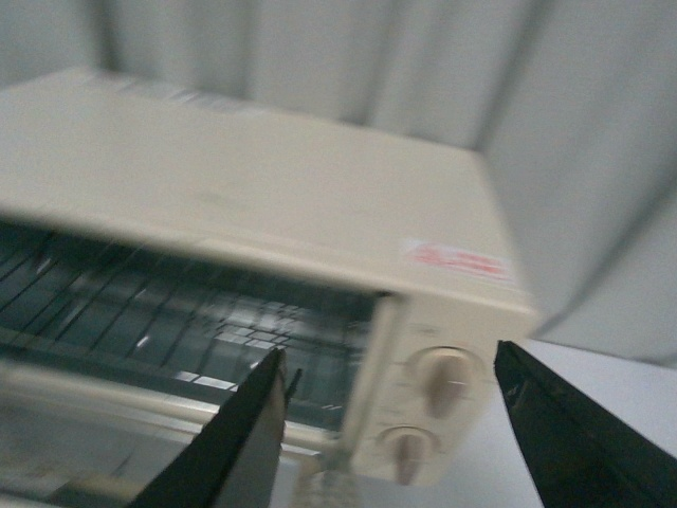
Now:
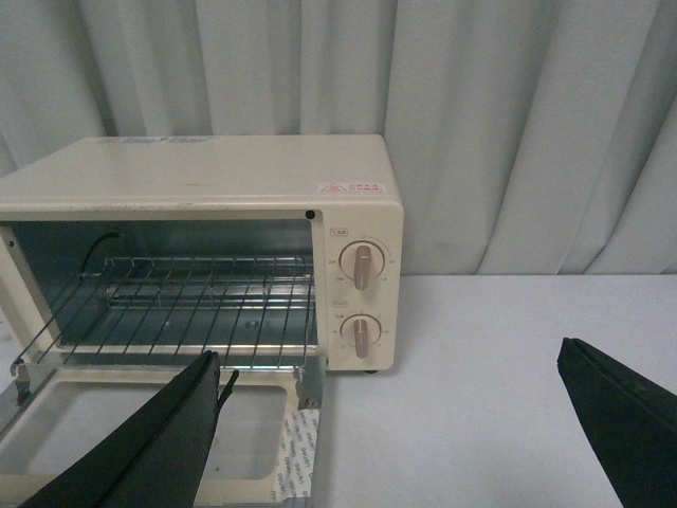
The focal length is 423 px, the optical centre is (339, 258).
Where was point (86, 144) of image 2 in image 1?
[73, 78]
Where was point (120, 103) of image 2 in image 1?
[132, 28]
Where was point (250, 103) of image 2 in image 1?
[313, 70]
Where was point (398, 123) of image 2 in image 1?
[509, 144]
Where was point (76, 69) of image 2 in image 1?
out of view
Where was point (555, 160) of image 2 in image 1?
out of view
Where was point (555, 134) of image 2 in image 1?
out of view
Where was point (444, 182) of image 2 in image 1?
[541, 231]
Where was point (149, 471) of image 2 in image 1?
on the gripper
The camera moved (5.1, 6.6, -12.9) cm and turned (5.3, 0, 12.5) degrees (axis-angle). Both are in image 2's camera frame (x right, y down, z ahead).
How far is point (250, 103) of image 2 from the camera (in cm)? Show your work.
Match in image 1: (313, 70)
Lens distortion: small
With the camera's turn undone = (313, 70) rotated by (-5.3, 0, -12.5) degrees = (279, 124)
Parallax in x = 279 - 250 = 29 px
Pixels from centre = 279 - 339 = -60 px
Depth = (focal length * move right - pixels from centre * move ahead) / parallax = (423 * 5.1 - (-60) * (-12.9)) / 29 = (2157.3 - 774) / 29 = 1383.3 / 29 = 47.7 cm
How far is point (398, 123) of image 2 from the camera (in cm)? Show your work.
Match in image 1: (509, 144)
Lens distortion: small
With the camera's turn undone = (509, 144) rotated by (-5.3, 0, -12.5) degrees = (481, 152)
Parallax in x = 481 - 398 = 83 px
Pixels from centre = 481 - 339 = 142 px
Depth = (focal length * move right - pixels from centre * move ahead) / parallax = (423 * 5.1 - 142 * (-12.9)) / 83 = (2157.3 - (-1831.8)) / 83 = 3989.1 / 83 = 48.1 cm
